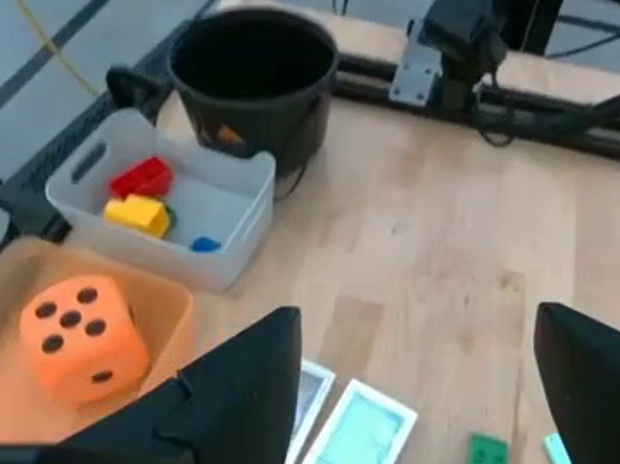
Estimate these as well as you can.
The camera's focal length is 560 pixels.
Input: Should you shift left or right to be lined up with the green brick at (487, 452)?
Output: right
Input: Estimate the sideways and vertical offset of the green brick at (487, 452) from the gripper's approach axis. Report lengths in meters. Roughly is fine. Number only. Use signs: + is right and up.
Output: [0.09, -0.28]
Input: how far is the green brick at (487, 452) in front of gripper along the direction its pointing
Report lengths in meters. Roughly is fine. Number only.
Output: 0.28
